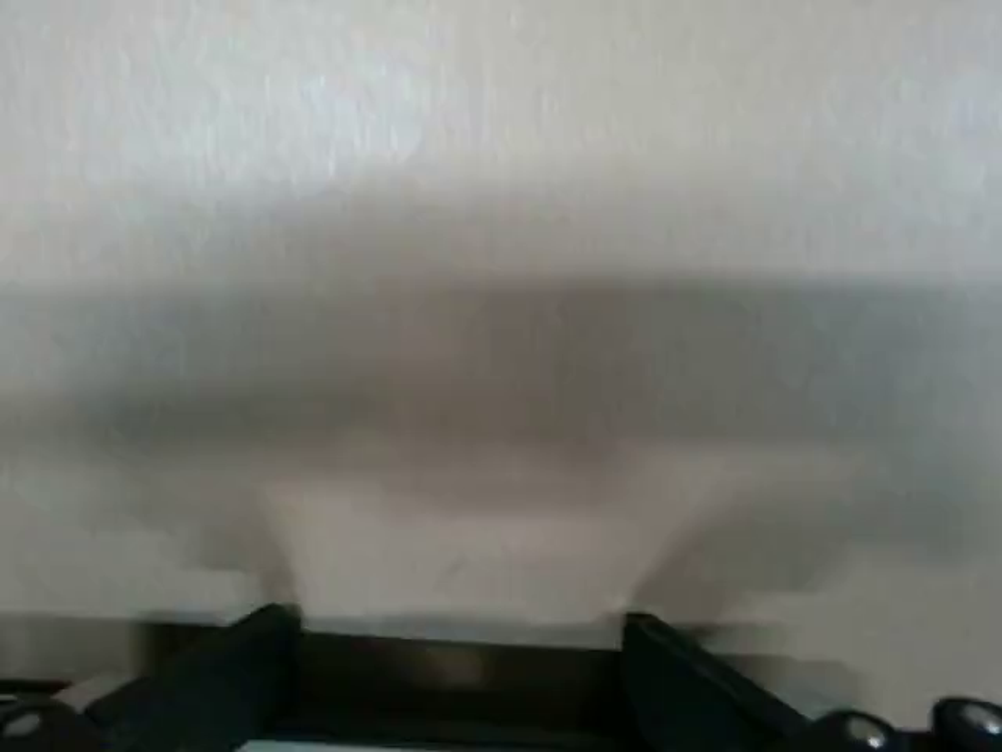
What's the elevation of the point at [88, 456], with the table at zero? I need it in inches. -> approx. 0 inches
